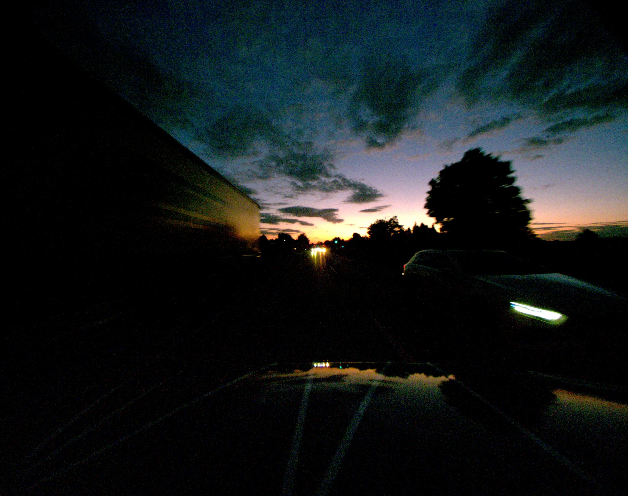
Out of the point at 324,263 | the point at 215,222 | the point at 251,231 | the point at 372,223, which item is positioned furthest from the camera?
the point at 372,223

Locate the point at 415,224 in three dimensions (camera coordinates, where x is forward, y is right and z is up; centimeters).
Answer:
(6296, 2874, 735)

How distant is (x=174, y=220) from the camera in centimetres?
486

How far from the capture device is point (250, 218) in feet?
35.0

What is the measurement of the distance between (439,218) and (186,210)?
33.4m

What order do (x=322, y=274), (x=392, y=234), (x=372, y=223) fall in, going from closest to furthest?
1. (x=322, y=274)
2. (x=392, y=234)
3. (x=372, y=223)

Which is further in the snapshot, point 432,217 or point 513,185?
point 432,217

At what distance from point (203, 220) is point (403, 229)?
63.1 m

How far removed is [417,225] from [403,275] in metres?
63.1

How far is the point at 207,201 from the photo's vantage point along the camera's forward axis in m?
6.31

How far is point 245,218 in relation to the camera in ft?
32.5

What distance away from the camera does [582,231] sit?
235ft

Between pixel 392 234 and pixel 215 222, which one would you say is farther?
pixel 392 234

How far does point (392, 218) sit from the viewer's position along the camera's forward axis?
64294 millimetres

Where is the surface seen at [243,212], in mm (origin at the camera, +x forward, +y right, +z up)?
(9681, -3138, 1671)

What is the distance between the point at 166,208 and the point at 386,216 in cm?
6644

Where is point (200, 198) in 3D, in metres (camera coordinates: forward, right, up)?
(5.92, -3.10, 1.38)

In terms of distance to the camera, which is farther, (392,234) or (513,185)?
(392,234)

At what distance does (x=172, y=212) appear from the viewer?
481cm

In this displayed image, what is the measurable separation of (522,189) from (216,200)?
33.0m

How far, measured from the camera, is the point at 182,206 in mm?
5166

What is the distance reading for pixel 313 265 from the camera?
19.7 m

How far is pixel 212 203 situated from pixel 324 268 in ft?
37.6
